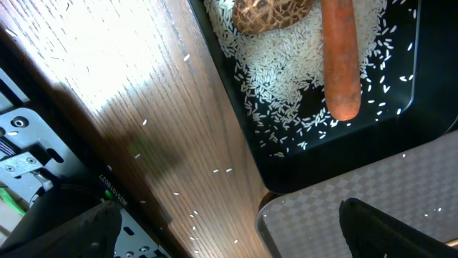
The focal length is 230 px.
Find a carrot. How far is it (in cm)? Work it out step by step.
Pixel: (342, 88)
Edge pixels: (324, 60), (357, 59)
Apparent size = √((357 - 324)² + (60 - 59)²) = 33 px
True size ≈ 2.5 cm
Distance from the camera = focal length × true size / apparent size = 230 × 2.5 / 33 = 17.4 cm
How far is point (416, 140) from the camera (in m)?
0.226
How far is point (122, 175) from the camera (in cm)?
24.3
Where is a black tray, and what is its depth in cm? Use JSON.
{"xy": [355, 145], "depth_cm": 24.4}
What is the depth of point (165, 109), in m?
0.211
